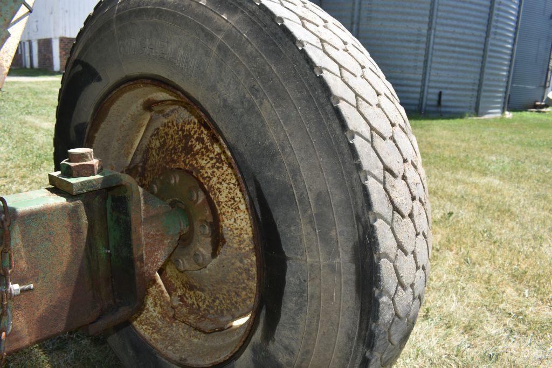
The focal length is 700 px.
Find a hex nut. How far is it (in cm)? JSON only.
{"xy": [81, 168], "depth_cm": 88.2}
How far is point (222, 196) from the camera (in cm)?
90.0
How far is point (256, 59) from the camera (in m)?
0.873
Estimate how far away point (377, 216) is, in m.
0.868
